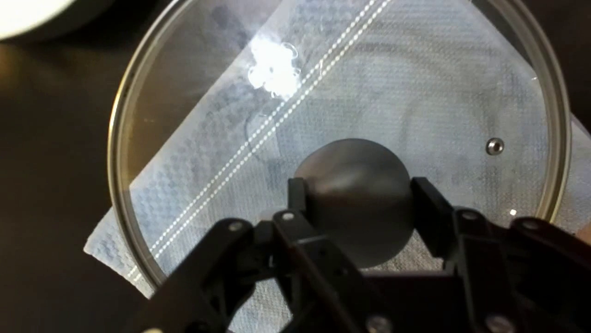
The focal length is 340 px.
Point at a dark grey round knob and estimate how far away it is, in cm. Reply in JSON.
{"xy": [353, 172], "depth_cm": 15.1}
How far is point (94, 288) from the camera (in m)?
0.362
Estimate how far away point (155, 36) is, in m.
0.195
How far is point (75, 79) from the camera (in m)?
0.309
